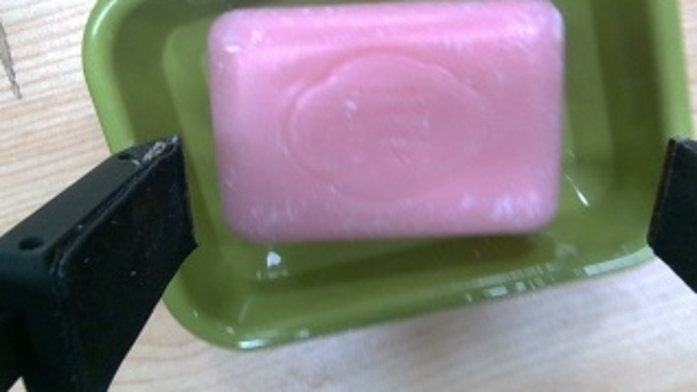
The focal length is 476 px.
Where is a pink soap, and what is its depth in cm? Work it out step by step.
Pixel: (388, 117)
Endpoints: (213, 130), (561, 113)
Apparent size = √((561 - 213)² + (130 - 113)²) = 348 px
Real size ≈ 7.3 cm
Depth = focal length × real size / apparent size = 476 × 7.3 / 348 = 10.0 cm
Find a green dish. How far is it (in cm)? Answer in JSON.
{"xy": [126, 49], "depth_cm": 10.5}
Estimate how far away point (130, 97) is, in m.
0.11
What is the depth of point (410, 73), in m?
0.10
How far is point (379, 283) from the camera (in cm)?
11.8
